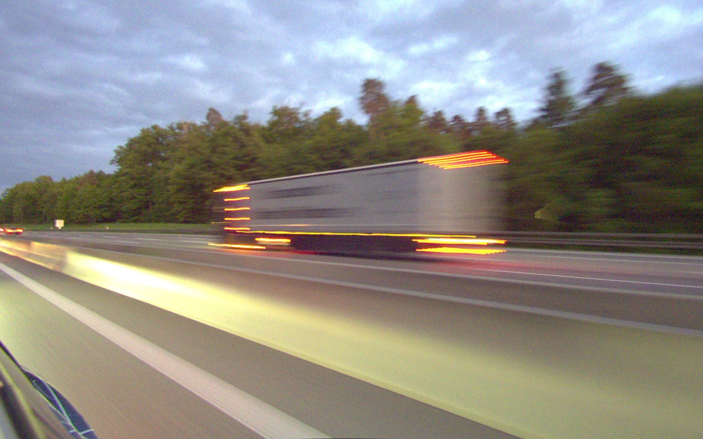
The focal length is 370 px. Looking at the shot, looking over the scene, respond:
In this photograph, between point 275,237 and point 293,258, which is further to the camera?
point 275,237

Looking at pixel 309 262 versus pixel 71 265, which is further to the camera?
pixel 309 262

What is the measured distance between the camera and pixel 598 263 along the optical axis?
14.7 m

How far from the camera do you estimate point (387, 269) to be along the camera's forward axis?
1241 cm

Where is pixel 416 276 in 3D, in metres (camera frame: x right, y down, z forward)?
(1.99, 1.61, 10.38)

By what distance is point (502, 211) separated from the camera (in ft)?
39.8

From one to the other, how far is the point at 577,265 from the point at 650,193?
24161 millimetres

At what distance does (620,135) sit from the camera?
3449cm

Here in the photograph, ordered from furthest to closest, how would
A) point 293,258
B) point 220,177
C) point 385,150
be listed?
1. point 220,177
2. point 385,150
3. point 293,258

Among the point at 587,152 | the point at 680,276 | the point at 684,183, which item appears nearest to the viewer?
the point at 680,276

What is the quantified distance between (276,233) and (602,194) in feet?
95.6

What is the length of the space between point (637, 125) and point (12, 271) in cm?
4460

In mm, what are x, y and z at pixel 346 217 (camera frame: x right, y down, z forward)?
(31, -45, 16468)

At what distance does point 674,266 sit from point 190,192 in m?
73.1

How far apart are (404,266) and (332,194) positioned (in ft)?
17.6

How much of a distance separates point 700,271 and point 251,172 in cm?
5437

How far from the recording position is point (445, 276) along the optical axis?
10.5m

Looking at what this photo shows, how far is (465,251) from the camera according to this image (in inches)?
563

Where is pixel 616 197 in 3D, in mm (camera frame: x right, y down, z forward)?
(27905, -2132, 37640)

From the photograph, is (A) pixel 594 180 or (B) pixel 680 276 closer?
(B) pixel 680 276

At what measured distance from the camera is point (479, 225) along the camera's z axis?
1258 centimetres

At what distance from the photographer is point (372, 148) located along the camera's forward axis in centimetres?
5900

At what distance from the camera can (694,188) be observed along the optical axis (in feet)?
98.5
